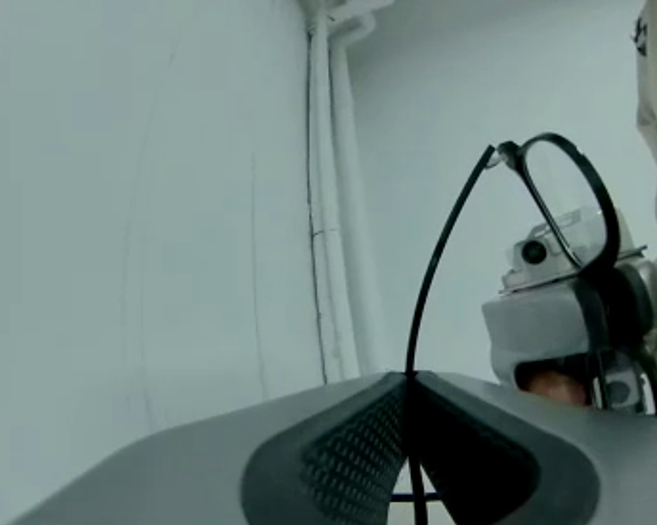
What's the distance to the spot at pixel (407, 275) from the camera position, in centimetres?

99.5

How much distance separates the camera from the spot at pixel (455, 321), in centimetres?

88.5

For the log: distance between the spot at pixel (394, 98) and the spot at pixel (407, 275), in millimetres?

818

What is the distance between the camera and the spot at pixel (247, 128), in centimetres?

79.8

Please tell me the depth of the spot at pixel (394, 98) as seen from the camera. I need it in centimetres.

116.2

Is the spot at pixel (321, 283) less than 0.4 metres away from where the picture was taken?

No

